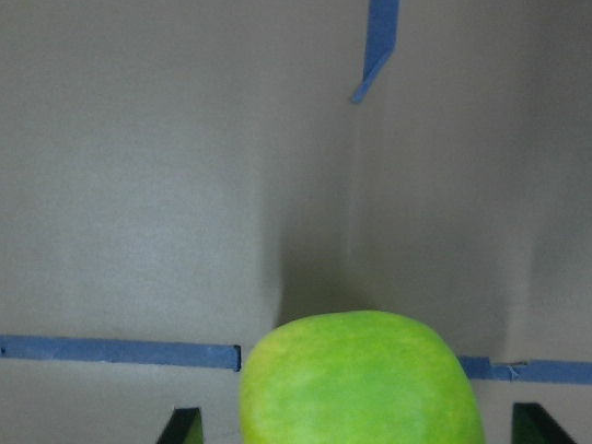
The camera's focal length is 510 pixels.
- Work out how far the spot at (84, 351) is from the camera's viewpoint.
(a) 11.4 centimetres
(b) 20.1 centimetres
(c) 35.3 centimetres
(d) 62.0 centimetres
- b
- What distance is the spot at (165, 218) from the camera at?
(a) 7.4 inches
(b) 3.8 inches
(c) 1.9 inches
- a
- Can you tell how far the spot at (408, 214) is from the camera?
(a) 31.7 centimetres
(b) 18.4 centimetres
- b
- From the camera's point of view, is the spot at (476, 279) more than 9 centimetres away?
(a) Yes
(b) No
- a
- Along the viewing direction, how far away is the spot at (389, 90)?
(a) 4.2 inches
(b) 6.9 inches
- b
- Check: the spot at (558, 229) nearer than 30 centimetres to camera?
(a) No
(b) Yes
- b
